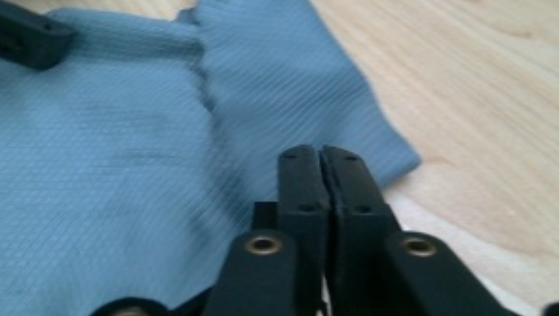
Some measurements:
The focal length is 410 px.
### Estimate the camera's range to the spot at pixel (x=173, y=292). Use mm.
Roughly 133mm from the viewpoint.

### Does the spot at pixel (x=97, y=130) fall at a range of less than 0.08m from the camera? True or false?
false

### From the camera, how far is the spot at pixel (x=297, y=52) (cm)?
Approximately 17.2cm.

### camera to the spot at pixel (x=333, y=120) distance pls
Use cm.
The spot at pixel (x=333, y=120) sits about 16.3cm away.

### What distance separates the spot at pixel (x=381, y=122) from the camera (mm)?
I'd estimate 165mm.

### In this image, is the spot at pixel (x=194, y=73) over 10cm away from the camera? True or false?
true

